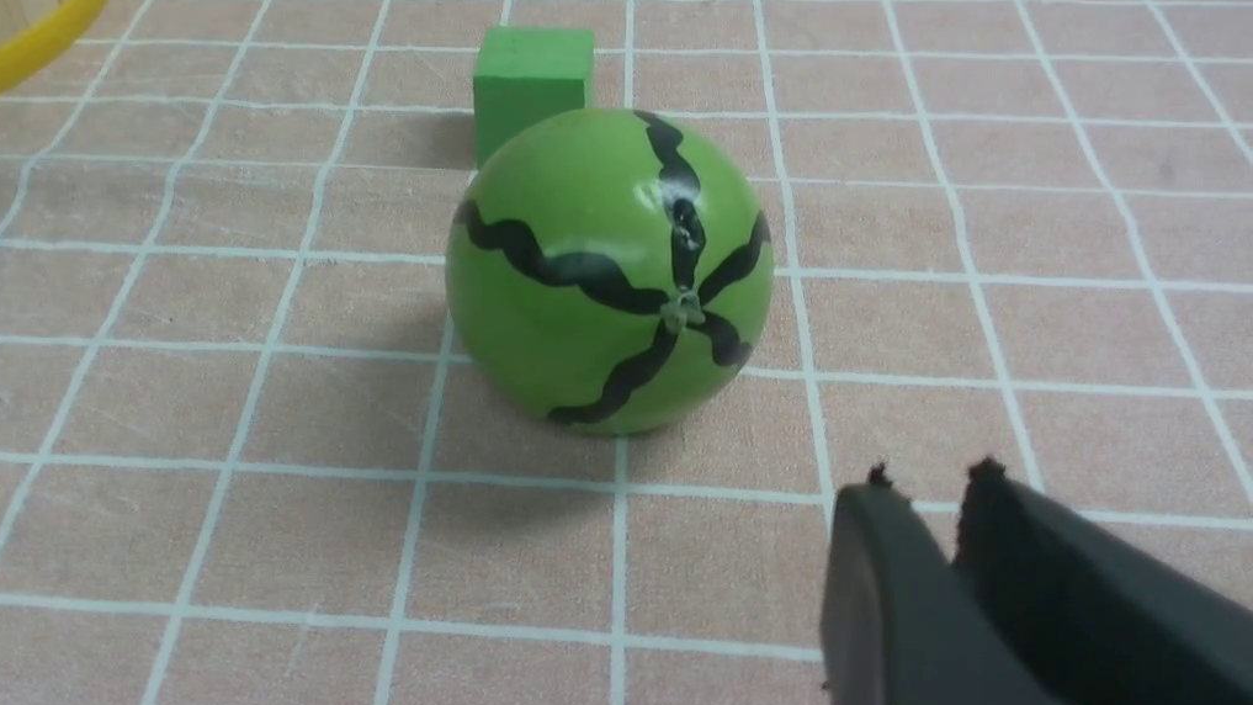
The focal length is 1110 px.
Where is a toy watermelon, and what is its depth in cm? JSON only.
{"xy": [609, 237], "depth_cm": 23.5}
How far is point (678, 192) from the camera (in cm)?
23.8
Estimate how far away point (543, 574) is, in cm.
25.8
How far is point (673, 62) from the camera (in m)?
0.415
